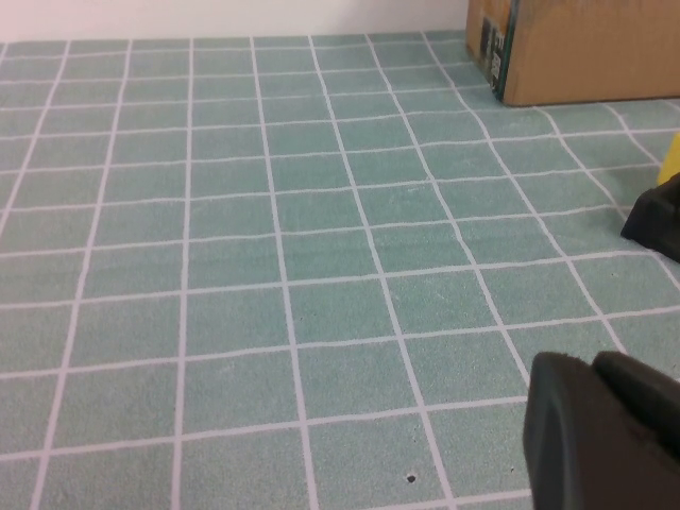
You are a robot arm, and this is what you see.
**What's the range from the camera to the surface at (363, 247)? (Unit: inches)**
13.8 inches

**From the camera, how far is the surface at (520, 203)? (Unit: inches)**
15.1 inches

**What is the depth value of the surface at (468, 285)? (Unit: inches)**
12.9 inches

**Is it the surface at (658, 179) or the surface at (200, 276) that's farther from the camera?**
The surface at (658, 179)

